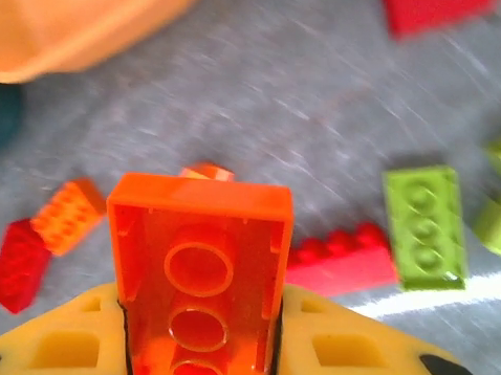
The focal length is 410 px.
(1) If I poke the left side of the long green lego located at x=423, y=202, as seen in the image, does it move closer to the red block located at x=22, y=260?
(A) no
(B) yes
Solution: (A)
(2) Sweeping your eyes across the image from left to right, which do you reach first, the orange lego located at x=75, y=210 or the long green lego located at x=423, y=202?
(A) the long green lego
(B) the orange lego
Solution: (B)
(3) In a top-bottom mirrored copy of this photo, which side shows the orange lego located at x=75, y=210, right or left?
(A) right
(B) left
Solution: (B)
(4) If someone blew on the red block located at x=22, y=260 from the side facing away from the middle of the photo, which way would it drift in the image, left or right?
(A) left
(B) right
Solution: (B)
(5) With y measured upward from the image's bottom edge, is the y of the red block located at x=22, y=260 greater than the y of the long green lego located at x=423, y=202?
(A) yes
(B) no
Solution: (B)
